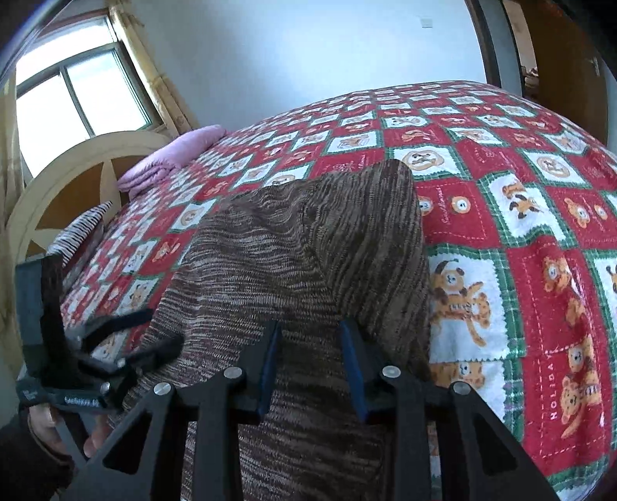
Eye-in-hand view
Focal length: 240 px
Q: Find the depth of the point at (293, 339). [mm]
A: Around 119 millimeters
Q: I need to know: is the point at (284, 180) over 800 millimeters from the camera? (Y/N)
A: N
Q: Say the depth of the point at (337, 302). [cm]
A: Around 12.4 centimeters
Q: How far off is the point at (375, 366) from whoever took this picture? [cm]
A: Around 7.6 centimeters
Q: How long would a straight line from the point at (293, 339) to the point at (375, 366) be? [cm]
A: Around 5.4 centimeters
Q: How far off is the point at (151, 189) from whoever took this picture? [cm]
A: Around 93.6 centimeters
